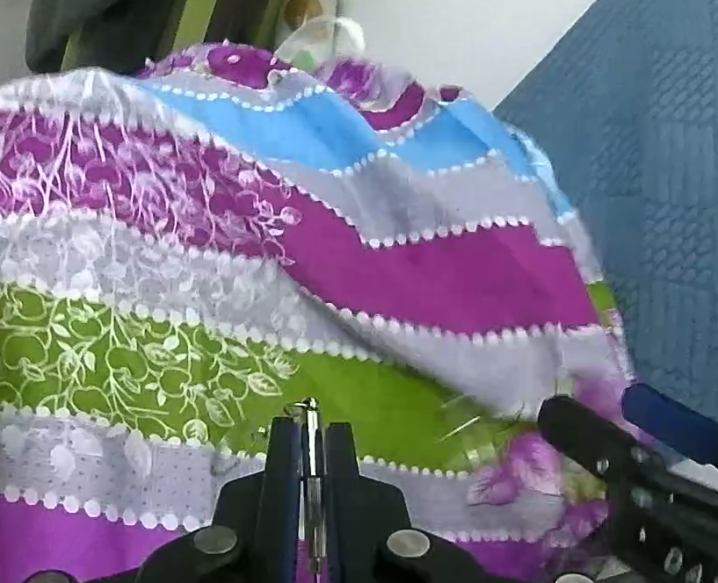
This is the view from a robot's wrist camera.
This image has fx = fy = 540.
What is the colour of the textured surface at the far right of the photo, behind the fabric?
The textured surface at the far right is blue.
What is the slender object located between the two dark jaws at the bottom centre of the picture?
A thin, shiny metallic rod-like object.
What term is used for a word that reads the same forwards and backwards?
Such a word is called a palindrome.
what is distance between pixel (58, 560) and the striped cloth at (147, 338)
113 millimetres.
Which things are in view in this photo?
The photo shows a patterned, multicoloured cloth, dark gripper parts, a slender metallic object, a blue textured surface and a pale wall.
